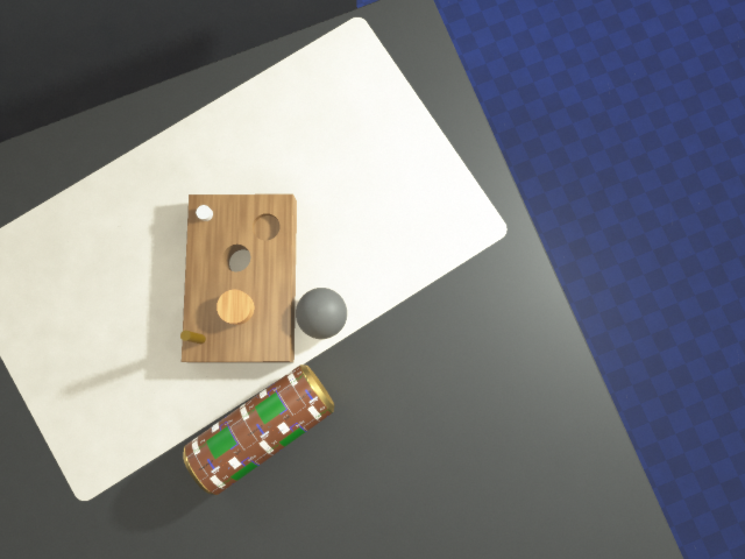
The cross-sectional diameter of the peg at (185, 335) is 9 millimeters.
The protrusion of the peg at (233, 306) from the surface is 15 millimeters.
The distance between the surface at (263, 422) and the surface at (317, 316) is 103 millimeters.
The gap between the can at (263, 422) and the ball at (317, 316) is 26 millimeters.
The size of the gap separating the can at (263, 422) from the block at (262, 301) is 7 millimeters.
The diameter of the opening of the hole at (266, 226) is 26 millimeters.
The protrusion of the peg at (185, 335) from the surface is 48 millimeters.
